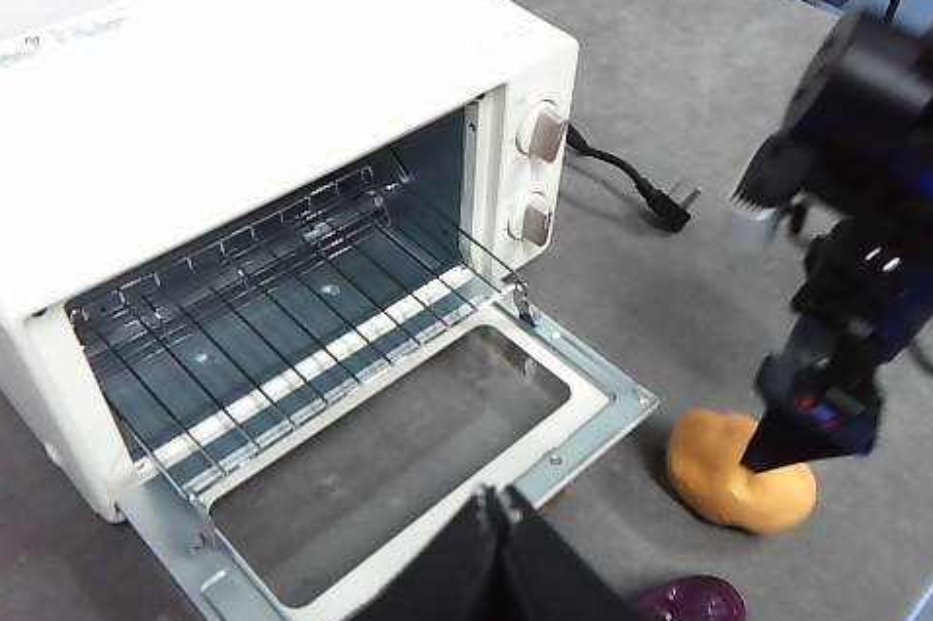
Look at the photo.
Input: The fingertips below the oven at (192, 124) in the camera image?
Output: Yes.
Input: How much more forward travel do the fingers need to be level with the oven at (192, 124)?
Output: Approx. 36.9 cm.
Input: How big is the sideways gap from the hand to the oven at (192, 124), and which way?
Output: That's 16.0 cm left.
